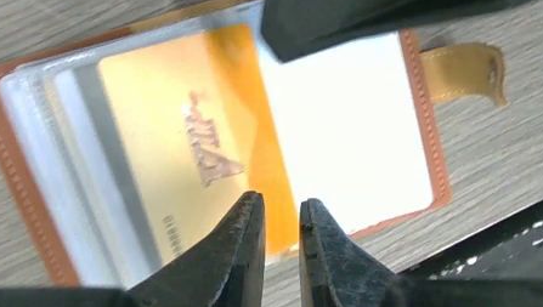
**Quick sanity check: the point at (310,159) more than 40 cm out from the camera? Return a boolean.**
False

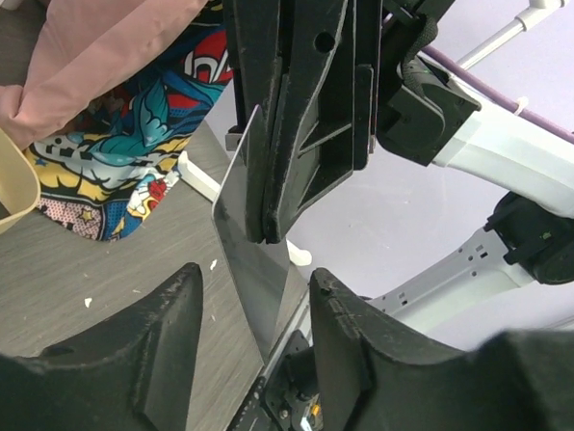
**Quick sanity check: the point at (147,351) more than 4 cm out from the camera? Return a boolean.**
True

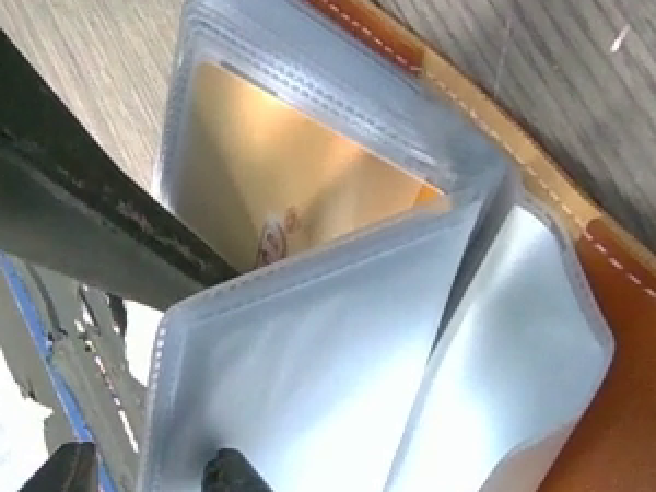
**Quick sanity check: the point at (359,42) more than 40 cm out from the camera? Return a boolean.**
False

